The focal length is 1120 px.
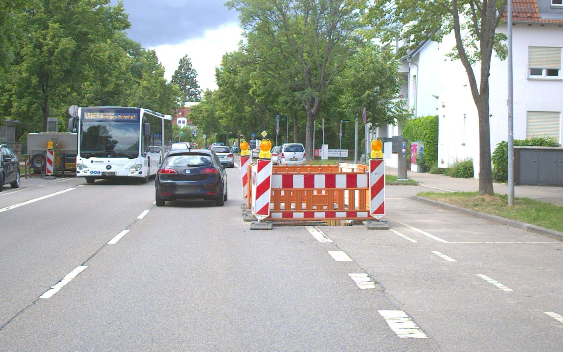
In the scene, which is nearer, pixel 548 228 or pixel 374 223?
pixel 548 228

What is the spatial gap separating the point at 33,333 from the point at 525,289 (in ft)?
18.5

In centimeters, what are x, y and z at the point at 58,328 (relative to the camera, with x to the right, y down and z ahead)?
(-188, 127, 941)

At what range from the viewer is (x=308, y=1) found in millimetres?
78773

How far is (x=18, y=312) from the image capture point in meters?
10.3

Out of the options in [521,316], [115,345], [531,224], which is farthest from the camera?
[531,224]

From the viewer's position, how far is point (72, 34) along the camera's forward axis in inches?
2304

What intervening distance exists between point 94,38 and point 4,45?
18.3m

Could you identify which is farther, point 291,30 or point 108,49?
point 291,30

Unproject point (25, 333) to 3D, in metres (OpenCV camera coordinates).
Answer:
(-2.09, 1.28, 9.13)

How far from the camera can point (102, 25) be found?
60295 millimetres

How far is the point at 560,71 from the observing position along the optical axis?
162 feet

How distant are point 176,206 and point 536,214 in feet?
30.8

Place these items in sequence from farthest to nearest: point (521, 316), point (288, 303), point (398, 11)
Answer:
point (398, 11) > point (288, 303) > point (521, 316)

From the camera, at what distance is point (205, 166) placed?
27.3m

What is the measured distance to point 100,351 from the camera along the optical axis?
839 centimetres

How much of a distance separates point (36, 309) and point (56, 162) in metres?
39.1

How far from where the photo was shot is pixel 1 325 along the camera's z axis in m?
9.56

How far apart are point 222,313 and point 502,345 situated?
277 centimetres

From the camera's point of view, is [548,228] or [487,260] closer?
[487,260]

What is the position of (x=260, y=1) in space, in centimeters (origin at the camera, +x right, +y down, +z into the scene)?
(-151, -1235, 7956)

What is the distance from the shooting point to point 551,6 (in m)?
46.8

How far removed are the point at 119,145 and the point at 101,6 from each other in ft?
55.9
